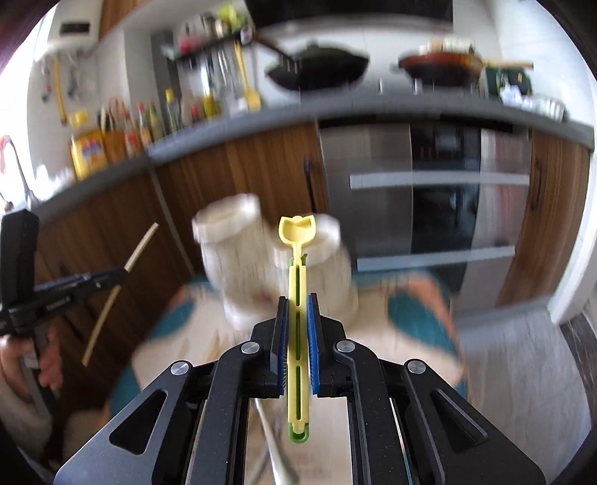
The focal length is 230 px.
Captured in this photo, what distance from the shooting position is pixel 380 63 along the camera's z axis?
0.71m

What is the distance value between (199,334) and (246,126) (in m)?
0.41

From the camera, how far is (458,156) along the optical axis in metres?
0.40

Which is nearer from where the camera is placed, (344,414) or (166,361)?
(344,414)

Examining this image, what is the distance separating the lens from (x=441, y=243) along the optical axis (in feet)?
1.73

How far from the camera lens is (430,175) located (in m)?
0.41

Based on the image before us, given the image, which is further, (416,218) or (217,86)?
(217,86)

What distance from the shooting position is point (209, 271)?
248 mm

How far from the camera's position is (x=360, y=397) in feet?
0.17

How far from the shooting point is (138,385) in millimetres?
215

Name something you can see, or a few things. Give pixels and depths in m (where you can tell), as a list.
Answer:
- holder (242, 261): 0.235 m
- metal utensil (272, 444)
- oven (440, 209): 0.481 m
- chopstick (138, 250)
- yellow-green plastic utensil (297, 261)

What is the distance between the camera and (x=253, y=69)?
31.94 inches

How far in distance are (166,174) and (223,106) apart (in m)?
0.59

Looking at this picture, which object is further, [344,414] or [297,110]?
[297,110]

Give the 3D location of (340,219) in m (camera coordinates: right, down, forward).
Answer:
(0.099, -0.063, 0.541)

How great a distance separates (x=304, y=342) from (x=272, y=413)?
150 mm

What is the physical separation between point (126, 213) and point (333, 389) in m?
0.61

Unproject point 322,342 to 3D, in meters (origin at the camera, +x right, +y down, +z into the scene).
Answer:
(0.009, 0.036, 0.082)
